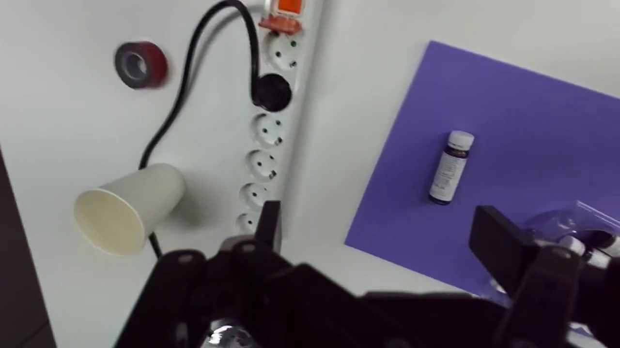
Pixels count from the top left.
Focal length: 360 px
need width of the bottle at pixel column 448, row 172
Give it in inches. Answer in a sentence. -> The width of the bottle at pixel column 448, row 172 is 1.0 in.
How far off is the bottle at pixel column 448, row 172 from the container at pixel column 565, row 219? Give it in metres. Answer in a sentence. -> The estimated distance from the bottle at pixel column 448, row 172 to the container at pixel column 565, row 219 is 0.141 m.
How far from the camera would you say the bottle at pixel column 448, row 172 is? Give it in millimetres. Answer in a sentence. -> The bottle at pixel column 448, row 172 appears at a camera distance of 363 mm.
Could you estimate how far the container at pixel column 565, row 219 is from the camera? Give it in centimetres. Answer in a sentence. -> In camera coordinates, the container at pixel column 565, row 219 has a depth of 38.0 cm.
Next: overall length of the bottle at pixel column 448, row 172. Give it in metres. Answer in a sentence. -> Based on the photo, the length of the bottle at pixel column 448, row 172 is estimated at 0.079 m.
